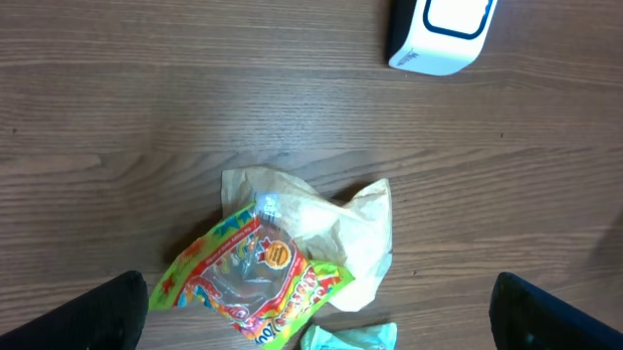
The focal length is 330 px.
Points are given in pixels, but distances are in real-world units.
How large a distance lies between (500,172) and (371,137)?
0.637 ft

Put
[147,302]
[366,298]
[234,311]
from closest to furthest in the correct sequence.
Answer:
[147,302]
[234,311]
[366,298]

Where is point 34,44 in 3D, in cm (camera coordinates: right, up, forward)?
(-25.9, 12.2, 30.4)

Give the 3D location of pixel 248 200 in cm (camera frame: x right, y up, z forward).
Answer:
(-6.1, -2.5, 31.7)

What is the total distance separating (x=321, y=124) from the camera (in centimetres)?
37.3

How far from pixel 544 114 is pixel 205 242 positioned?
469 millimetres

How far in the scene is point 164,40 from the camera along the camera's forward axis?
0.330 meters

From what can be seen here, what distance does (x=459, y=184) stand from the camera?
1.378ft

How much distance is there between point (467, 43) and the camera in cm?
33.9

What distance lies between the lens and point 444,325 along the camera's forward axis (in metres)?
0.426

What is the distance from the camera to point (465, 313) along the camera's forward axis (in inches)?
17.02

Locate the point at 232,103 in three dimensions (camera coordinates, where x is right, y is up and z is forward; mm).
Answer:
(-84, 77, 349)

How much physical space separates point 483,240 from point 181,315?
15.16 inches

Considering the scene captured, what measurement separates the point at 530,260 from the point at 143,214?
1.647ft

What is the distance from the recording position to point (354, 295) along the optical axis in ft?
1.182

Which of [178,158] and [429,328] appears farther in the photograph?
[429,328]

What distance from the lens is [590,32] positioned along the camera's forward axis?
1.504ft

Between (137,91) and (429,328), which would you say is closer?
(137,91)

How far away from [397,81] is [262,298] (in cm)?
28.5

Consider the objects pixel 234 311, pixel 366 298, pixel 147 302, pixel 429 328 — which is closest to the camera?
pixel 147 302

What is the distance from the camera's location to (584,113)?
1.520 feet

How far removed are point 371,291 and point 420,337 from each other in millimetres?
118

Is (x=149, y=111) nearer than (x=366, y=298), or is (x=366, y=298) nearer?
(x=149, y=111)
